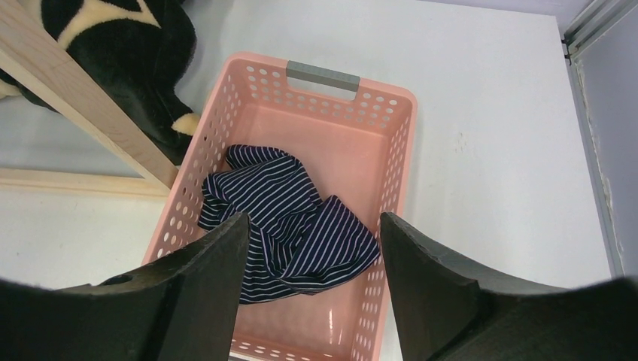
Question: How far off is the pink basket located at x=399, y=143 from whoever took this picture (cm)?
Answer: 35.8 centimeters

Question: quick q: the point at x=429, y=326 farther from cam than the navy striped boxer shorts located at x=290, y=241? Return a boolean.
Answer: false

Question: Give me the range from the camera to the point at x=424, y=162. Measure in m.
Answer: 0.409 meters

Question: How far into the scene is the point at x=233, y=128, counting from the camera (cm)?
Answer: 39.6 centimeters

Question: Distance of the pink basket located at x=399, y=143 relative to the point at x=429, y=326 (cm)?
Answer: 29.1 centimeters

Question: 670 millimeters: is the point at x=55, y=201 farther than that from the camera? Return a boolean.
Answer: false

